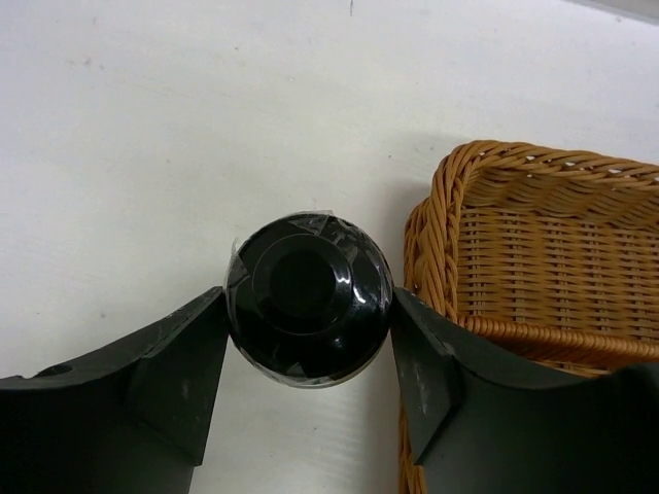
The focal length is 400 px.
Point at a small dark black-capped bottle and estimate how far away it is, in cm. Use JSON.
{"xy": [310, 287], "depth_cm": 11.8}
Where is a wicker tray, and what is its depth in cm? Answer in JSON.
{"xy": [531, 241], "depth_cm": 26.4}
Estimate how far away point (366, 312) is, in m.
0.122
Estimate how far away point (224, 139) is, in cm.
27.1
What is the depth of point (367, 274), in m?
0.125
